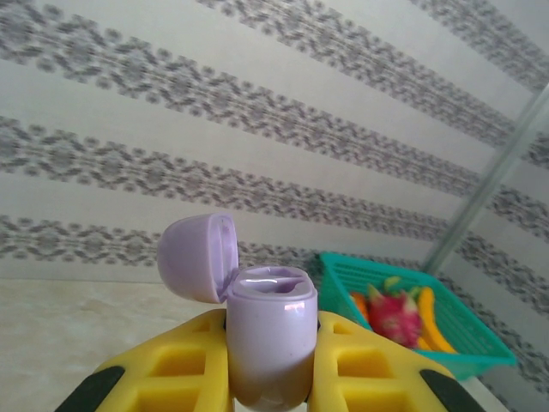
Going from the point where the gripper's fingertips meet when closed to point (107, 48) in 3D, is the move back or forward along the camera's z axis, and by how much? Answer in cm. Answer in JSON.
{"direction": "forward", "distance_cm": 30.2}

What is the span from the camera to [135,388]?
0.062 metres

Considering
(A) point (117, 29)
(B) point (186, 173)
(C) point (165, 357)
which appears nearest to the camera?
(C) point (165, 357)

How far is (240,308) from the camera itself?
0.073m

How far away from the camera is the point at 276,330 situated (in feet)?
0.234

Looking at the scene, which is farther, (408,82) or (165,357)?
(408,82)

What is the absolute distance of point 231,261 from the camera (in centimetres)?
9.6

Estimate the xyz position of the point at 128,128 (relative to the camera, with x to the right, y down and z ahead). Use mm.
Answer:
(-188, -108, 450)

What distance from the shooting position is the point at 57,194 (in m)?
0.455

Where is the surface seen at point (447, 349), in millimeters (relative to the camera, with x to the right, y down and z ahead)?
(356, 281, 666)

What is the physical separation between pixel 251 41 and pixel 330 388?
0.473 m

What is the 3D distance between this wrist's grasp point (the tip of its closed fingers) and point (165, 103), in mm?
424

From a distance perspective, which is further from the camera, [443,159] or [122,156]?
[443,159]

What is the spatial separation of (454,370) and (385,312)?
6.03 inches

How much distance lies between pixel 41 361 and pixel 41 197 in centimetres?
20.6

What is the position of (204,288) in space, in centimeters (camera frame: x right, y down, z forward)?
(-1.6, 2.0, 8.4)

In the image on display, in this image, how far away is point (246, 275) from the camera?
88 mm

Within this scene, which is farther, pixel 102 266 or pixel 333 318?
pixel 102 266

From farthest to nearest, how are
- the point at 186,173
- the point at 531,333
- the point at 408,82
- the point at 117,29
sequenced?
1. the point at 531,333
2. the point at 408,82
3. the point at 186,173
4. the point at 117,29

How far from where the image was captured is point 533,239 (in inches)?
28.91

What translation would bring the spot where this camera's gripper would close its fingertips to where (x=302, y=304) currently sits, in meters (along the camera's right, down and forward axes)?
(0.006, -0.014, -0.021)

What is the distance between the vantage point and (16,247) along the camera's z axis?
1.531 ft

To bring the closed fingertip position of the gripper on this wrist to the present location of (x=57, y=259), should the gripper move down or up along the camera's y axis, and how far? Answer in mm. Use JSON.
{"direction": "down", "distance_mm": 42}

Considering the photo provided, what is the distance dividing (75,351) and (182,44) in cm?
41.5

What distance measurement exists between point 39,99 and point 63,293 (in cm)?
27.8

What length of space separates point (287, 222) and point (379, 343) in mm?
573

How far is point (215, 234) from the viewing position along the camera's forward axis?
0.292 ft
